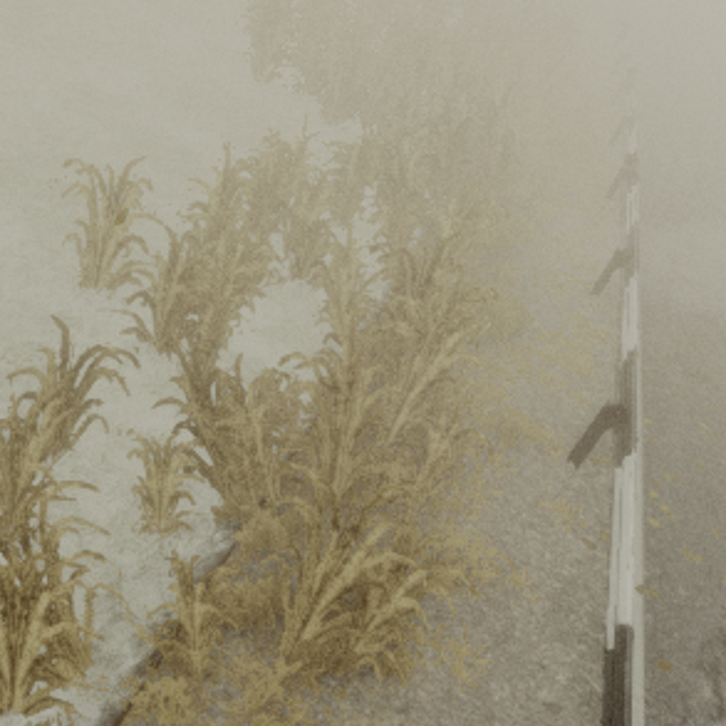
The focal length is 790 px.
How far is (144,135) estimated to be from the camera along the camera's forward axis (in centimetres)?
1385

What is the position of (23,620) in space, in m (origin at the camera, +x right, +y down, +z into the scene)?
(-2.07, 1.57, 4.70)

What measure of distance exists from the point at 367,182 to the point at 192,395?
7043mm

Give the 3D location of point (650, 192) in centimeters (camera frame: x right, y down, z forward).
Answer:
(684, -404, 1935)

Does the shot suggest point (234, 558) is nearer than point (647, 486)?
Yes

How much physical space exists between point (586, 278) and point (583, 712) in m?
9.04

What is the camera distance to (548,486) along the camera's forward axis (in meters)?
8.99

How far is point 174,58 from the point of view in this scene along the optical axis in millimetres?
17185

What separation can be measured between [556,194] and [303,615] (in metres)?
13.6

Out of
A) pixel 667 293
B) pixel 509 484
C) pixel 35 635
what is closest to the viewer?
pixel 35 635

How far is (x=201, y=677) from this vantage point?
574 cm

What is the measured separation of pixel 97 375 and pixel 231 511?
1.72m

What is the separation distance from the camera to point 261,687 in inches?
210

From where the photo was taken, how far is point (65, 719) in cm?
550

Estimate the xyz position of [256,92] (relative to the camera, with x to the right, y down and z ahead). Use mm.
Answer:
(-2274, -5677, 17085)

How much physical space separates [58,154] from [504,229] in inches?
282

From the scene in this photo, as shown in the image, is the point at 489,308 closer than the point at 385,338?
No

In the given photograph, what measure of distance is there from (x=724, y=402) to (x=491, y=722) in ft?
24.0

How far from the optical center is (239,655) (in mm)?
5953

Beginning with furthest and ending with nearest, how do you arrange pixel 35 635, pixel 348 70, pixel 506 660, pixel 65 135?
pixel 348 70 → pixel 65 135 → pixel 506 660 → pixel 35 635

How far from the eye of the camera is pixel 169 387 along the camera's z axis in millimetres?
8937
